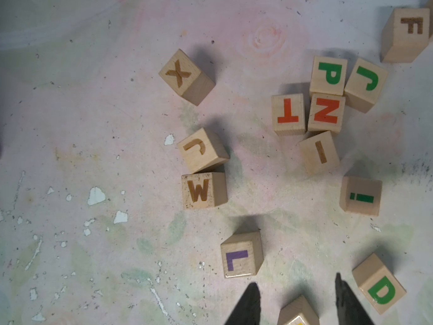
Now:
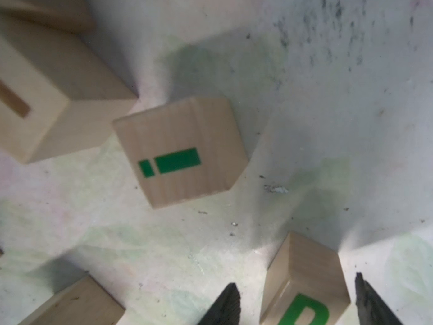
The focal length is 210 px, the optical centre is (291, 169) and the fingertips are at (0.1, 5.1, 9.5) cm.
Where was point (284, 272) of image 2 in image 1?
[379, 264]
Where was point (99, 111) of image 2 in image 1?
[333, 167]
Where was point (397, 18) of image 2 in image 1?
out of view
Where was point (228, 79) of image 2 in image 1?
[375, 174]
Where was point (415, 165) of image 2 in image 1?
out of view
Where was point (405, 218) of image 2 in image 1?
out of view
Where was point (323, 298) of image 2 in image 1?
[395, 284]
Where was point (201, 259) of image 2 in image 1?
[321, 248]
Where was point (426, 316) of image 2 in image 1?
out of view
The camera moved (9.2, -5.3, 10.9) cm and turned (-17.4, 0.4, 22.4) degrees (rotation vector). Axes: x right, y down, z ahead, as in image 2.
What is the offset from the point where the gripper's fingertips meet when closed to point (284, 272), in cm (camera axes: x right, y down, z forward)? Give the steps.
Same point in image 1: (379, 264)
Lens distortion: small
With the camera's turn undone = (379, 264) rotated by (17.4, -0.4, -22.4) degrees = (388, 159)
Disparity in y = 159 - 272 = -113 px
Pixels from centre = 159 - 169 = -10 px
Depth = (focal length * move down - pixels from centre * move ahead) / disparity = (210 * (-5.3) - (-10) * 10.9) / (-113) = (-1113 - (-109)) / (-113) = -1004 / (-113) = 8.9 cm
Right of the camera: about -0.3 cm
Down from the camera: about 4.1 cm
From the fingertips = (right, down, depth) - fingertips = (-0.3, 4.1, 8.9) - (0.1, 5.1, 9.5) = (-0.4, -1.0, -0.6) cm
Between the fingers? maybe
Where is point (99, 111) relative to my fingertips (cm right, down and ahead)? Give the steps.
Same point in image 1: (333, 167)
Lens distortion: small
With the camera's turn undone = (333, 167) rotated by (17.4, -0.4, -22.4) degrees = (317, 86)
Disparity in x = 317 - 99 = 218 px
Pixels from centre = 317 - 291 = 26 px
Depth = (focal length * move right - pixels from centre * move ahead) / disparity = (210 * 9.2 - 26 * 10.9) / 218 = (1932 - 283.4) / 218 = 1648.6 / 218 = 7.6 cm
Right of the camera = (x - centre x) * depth / focal length = (99 - 291) * 7.6 / 210 = -6.9 cm
Down from the camera = (y - centre y) * depth / focal length = (111 - 169) * 7.6 / 210 = -2.1 cm
From the fingertips = (right, down, depth) - fingertips = (-6.9, -2.1, 7.6) - (0.1, 5.1, 9.5) = (-7.0, -7.2, -1.9) cm
Between the fingers? no
